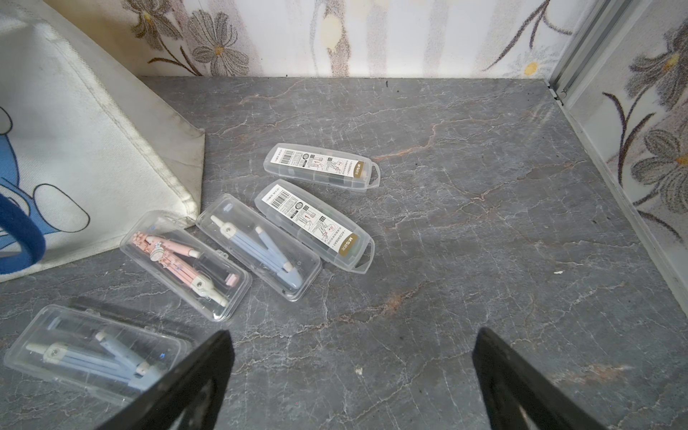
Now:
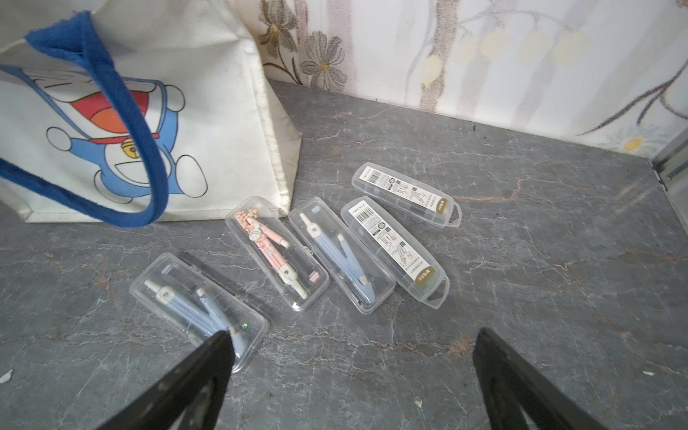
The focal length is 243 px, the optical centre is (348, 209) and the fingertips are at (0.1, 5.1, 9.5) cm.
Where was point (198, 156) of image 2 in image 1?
[57, 181]
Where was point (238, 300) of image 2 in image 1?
[148, 331]
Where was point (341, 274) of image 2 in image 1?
[262, 268]
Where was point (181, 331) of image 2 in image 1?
[80, 387]
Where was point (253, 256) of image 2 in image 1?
[160, 278]
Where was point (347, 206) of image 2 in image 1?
[260, 195]
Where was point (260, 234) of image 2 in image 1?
[163, 251]
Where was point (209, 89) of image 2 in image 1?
[35, 97]
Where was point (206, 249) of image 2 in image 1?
[105, 286]
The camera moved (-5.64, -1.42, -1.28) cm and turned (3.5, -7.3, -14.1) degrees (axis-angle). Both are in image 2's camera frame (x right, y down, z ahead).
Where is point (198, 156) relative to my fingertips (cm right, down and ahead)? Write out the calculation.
Same point in image 1: (57, 181)
Lens distortion: small
Corrected for the turn = (57, 181) rotated by (-3.5, 7.3, 14.1) degrees = (136, 141)
Parallax in x = 136 − 198 = -62 px
Pixels from centre = 136 − 348 = -212 px
Depth = (focal length × move right − pixels from centre × move ahead) / parallax = (243 × (-5.64) − (-212) × (-1.28)) / (-62) = (-1370.52 − 271.36) / (-62) = -1641.88 / (-62) = 26.5 cm
Right of the camera ≈ -16.5 cm
Down from the camera ≈ -5.4 cm
Offset = (right, down, depth) − fingertips = (-16.5, -5.4, 26.5) − (0.1, 5.1, 9.5) = (-16.6, -10.5, 17.0) cm
Would closing now pinch that exact spot? no
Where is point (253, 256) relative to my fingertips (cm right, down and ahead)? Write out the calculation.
Same point in image 1: (160, 278)
Lens distortion: small
Corrected for the turn = (160, 278) rotated by (-3.5, 7.3, 14.1) degrees = (191, 246)
Parallax in x = 191 − 253 = -62 px
Pixels from centre = 191 − 348 = -157 px
Depth = (focal length × move right − pixels from centre × move ahead) / parallax = (243 × (-5.64) − (-157) × (-1.28)) / (-62) = (-1370.52 − 200.96) / (-62) = -1571.48 / (-62) = 25.3 cm
Right of the camera ≈ -9.9 cm
Down from the camera ≈ 4.6 cm
Offset = (right, down, depth) − fingertips = (-9.9, 4.6, 25.3) − (0.1, 5.1, 9.5) = (-10.0, -0.5, 15.8) cm
Would closing now pinch that exact spot? no
